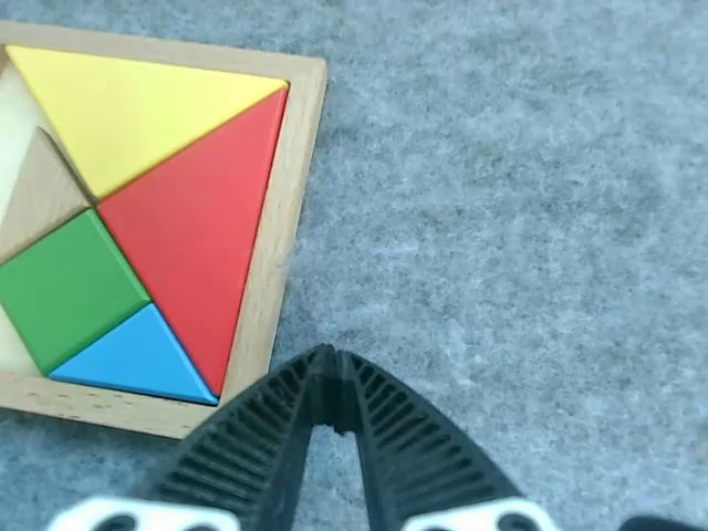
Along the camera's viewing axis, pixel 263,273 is 14.1 centimeters out.
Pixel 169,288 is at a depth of 14.0 centimeters.
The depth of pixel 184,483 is 8.1 centimeters.
